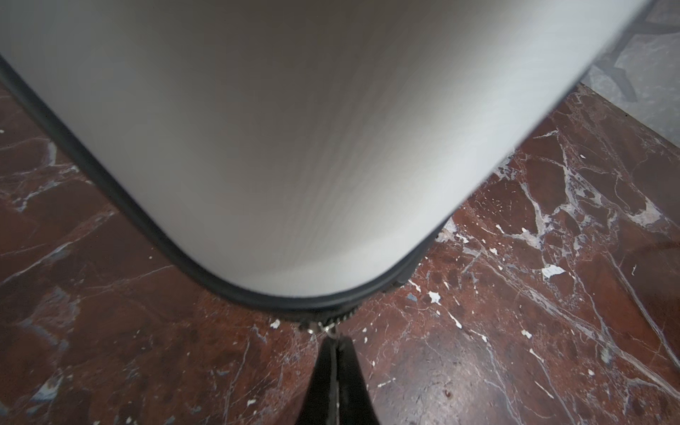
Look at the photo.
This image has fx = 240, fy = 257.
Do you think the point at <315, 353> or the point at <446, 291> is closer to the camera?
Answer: The point at <315, 353>
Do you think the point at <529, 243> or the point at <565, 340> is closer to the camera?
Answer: The point at <565, 340>
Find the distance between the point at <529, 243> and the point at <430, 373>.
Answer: 16.8 centimetres
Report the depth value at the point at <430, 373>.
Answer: 17.2 centimetres
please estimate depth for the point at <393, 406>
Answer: 15.9 centimetres
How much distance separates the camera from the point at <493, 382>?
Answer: 17.7 centimetres
